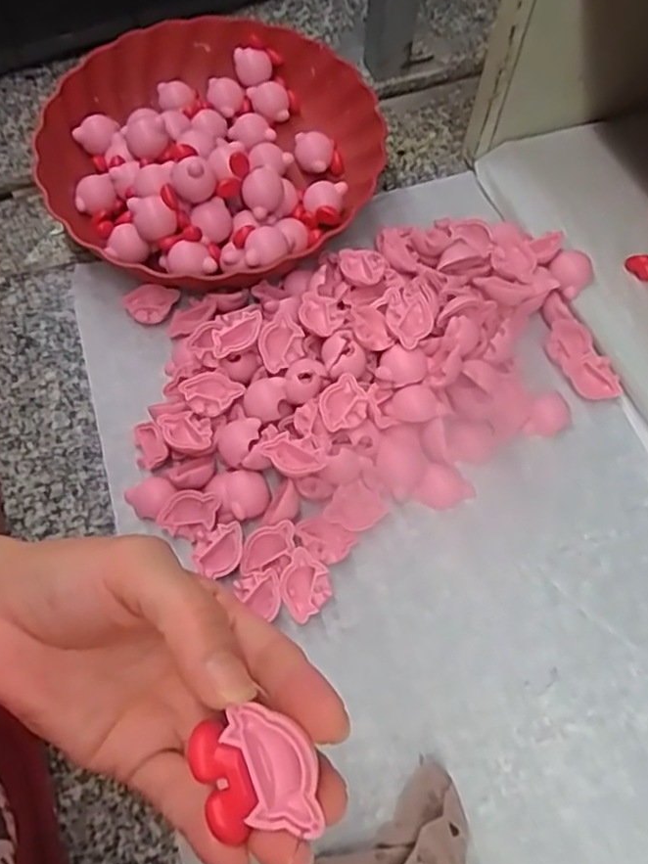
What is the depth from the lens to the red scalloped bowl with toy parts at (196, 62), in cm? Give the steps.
Edges: (33, 152), (387, 154)
Physical size across the line of sight ≈ 26.3 cm
Size in pixels = √((387 − 33)² + (154 − 152)²) = 354 px
Focal length ≈ 670 px
Depth = focal length × physical size ÷ size in pixels = 670 × 26.3 ÷ 354 = 49.8 cm
